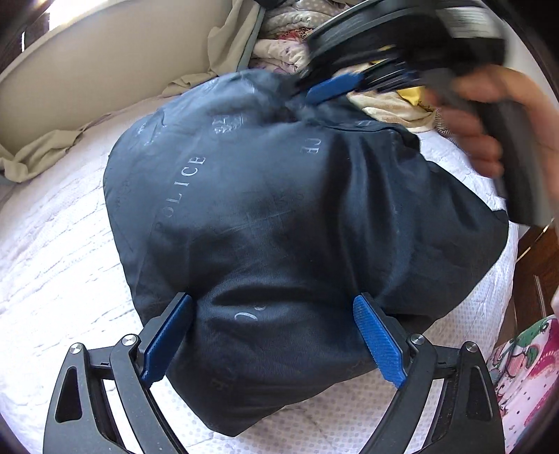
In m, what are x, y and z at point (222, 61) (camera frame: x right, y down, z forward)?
(-0.200, -0.693, 0.618)

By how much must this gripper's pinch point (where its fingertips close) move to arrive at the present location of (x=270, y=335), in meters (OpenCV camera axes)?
(-0.001, 0.014, -0.030)

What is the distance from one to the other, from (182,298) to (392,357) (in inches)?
4.06

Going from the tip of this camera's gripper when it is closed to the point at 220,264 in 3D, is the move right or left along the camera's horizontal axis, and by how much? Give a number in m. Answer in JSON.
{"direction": "left", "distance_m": 0.028}

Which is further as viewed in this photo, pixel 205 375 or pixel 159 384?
pixel 159 384

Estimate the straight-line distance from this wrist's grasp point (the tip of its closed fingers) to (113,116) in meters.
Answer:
0.905

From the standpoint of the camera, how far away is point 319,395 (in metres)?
0.140

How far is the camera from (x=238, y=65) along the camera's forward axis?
57.1cm

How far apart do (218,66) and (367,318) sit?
0.941 metres

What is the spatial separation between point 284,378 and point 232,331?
3.7 cm

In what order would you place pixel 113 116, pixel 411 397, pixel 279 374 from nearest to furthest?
1. pixel 411 397
2. pixel 279 374
3. pixel 113 116

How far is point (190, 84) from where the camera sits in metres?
0.621

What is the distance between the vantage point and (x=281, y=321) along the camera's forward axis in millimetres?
101

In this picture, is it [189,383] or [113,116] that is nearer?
[189,383]

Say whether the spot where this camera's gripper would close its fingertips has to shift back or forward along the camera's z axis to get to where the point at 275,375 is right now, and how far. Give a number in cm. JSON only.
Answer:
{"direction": "back", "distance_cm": 3.6}

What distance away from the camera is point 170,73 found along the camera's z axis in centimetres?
61.7

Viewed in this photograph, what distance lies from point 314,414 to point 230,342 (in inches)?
4.33

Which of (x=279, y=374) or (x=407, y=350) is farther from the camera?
(x=279, y=374)

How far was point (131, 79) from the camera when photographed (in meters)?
0.533

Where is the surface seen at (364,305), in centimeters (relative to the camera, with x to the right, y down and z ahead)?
(4.7, 3.5, 9.9)

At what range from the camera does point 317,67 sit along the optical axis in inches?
4.74

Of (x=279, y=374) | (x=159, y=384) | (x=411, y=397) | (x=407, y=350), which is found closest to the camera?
(x=411, y=397)

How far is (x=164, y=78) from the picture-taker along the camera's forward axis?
61.6 centimetres

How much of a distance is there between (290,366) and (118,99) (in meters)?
0.996

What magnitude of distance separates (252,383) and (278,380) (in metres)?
0.014

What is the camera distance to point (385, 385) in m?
0.138

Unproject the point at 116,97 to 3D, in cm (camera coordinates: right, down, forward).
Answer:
(-62.5, -55.7, 54.7)
